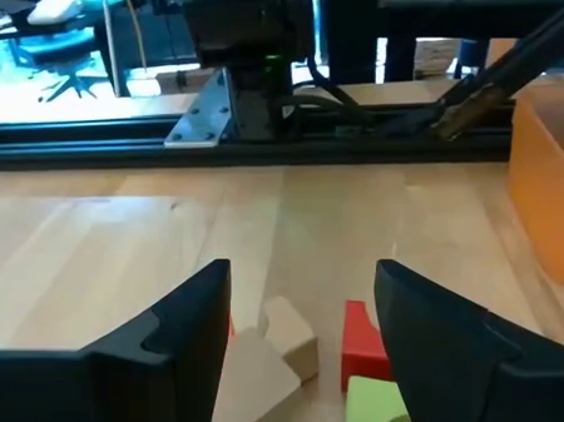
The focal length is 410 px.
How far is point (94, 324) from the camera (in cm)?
23.1
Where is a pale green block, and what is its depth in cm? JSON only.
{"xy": [374, 403], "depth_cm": 14.8}
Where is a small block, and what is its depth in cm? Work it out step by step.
Position in the image: (291, 337)
Endpoints: (264, 304), (317, 367)
Apparent size = sqrt((317 - 264)^2 + (367 - 304)^2) = 82 px
Real size ≈ 3.7 cm
Depth = focal length * real size / apparent size = 410 * 3.7 / 82 = 18.5 cm
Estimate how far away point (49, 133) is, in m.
0.432
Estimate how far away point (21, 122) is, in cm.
45.9
